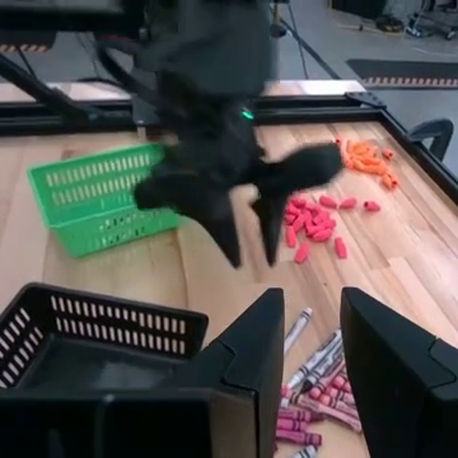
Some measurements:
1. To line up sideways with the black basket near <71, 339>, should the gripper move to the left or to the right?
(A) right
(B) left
(B)
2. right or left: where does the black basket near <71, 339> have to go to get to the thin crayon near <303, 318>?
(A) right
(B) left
(A)
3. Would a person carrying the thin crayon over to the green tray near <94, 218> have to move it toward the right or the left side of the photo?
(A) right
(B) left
(B)
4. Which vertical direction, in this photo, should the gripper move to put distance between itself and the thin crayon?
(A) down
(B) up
(B)
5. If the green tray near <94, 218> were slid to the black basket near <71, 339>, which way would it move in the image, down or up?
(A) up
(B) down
(B)
